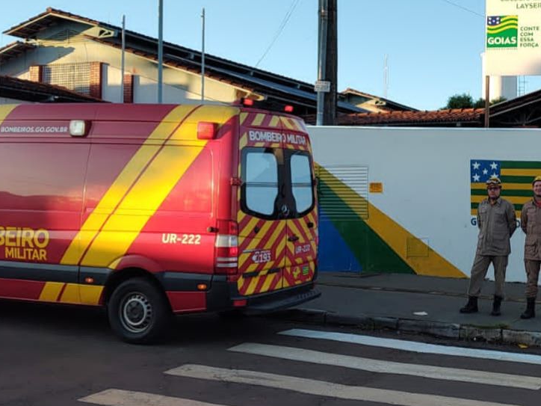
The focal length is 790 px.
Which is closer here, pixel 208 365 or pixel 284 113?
pixel 208 365

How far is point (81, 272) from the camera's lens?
29.3ft

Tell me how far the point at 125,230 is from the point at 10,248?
1.60m

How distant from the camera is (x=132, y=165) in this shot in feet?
28.8

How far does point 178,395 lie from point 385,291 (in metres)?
5.62

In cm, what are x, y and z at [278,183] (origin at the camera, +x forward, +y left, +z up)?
(907, -9, 22)

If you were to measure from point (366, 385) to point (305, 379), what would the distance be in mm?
578

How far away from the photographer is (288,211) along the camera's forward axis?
9201 mm

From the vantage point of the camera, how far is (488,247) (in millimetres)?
10009

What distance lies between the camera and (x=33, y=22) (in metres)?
34.6

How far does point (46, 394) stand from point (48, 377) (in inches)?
21.9

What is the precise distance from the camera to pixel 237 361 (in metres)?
8.01

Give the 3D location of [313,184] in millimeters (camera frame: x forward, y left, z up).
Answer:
(9822, -536, 233)

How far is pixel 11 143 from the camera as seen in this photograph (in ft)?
31.5

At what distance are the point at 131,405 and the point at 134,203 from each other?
2814 millimetres

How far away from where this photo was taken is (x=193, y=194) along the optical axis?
8.43m

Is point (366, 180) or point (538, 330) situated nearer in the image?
point (538, 330)

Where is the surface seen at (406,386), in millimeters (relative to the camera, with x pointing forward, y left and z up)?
(7063, -1223, -1647)

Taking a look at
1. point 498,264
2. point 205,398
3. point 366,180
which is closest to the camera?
point 205,398

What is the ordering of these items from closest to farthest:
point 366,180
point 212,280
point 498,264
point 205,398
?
point 205,398
point 212,280
point 498,264
point 366,180

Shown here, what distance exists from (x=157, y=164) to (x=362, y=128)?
224 inches

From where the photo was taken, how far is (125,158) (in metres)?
8.84
